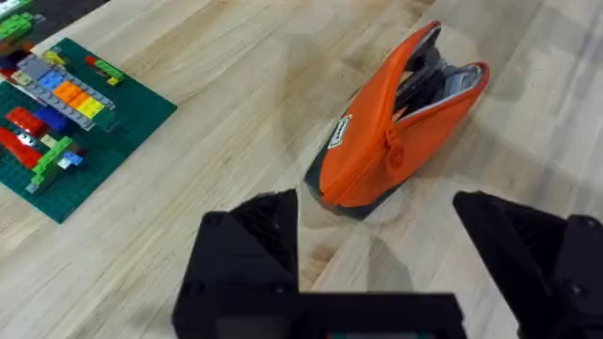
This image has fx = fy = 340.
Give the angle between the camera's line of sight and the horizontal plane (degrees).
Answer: 64
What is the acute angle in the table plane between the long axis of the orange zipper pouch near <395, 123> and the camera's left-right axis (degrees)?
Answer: 44
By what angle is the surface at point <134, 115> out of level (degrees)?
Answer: 2
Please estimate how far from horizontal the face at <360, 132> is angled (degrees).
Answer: 67
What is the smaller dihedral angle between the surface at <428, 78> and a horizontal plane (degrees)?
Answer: 7
